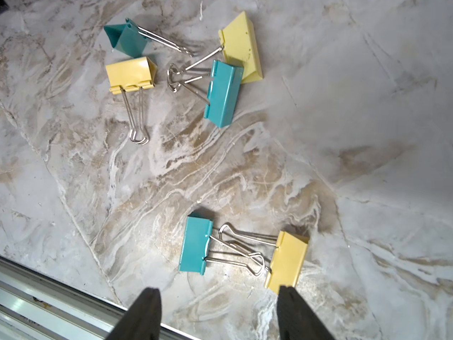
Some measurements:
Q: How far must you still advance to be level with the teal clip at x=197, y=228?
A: About 11.5 centimetres, forward only.
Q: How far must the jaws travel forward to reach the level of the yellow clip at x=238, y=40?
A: Approximately 17.2 centimetres.
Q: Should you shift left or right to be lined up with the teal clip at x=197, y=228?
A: The teal clip at x=197, y=228? left.
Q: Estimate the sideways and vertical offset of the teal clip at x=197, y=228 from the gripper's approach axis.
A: The in-plane displacement from the gripper axis to the teal clip at x=197, y=228 amounts to 2.3 centimetres to the left and 6.7 centimetres down.
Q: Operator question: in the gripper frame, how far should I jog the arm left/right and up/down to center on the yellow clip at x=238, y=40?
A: Move the gripper 1.4 centimetres to the right and 8.4 centimetres up.
